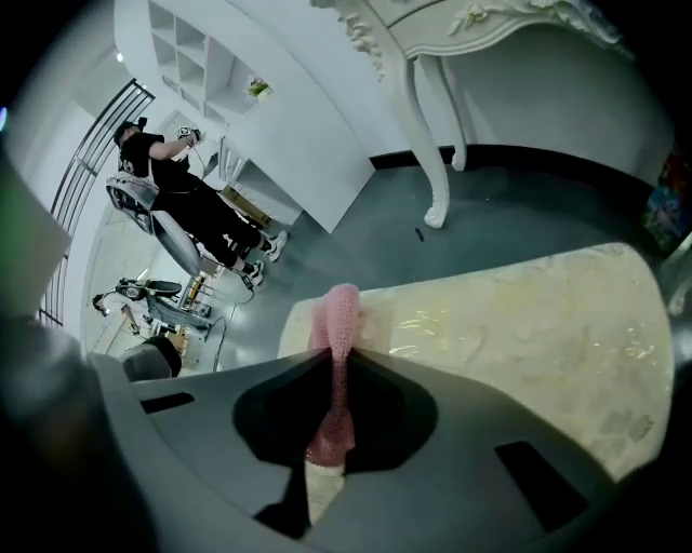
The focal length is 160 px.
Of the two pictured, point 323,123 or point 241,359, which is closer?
point 323,123

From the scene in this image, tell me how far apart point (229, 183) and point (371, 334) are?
65.34 inches

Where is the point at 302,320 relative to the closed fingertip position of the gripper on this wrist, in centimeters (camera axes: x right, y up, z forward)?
(-3.4, 0.5, 4.5)

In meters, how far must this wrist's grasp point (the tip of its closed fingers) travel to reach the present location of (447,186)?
0.574

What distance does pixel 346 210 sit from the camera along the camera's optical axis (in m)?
0.999

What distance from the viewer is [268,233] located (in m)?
1.743

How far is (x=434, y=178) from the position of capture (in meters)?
0.424

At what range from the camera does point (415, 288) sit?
10.7 cm

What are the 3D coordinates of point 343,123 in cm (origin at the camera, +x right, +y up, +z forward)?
(-0.6, 86.6, 77.0)

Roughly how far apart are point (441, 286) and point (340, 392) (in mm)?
97

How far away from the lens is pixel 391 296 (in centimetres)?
11.2

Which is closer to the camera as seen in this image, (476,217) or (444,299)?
(444,299)

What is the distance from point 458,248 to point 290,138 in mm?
883

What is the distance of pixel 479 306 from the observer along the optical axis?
0.243ft

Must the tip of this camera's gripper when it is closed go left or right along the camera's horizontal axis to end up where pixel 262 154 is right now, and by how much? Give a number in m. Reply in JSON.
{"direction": "left", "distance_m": 0.364}

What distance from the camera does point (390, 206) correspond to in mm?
791

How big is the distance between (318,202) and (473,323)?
0.915 metres

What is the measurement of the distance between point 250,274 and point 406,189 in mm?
1407

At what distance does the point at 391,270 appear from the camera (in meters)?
0.627

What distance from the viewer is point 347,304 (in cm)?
10.2

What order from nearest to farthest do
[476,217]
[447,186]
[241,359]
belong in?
[447,186]
[476,217]
[241,359]

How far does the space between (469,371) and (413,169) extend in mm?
1044

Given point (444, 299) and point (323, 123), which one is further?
point (323, 123)

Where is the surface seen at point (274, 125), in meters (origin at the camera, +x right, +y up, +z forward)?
(-0.326, 0.674, 0.576)

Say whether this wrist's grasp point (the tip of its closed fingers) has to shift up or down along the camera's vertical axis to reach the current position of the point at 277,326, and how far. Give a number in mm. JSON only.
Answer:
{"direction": "down", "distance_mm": 284}

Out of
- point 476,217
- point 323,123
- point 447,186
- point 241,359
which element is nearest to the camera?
point 447,186

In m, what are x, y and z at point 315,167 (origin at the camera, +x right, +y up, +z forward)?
(-0.155, 0.547, 0.781)
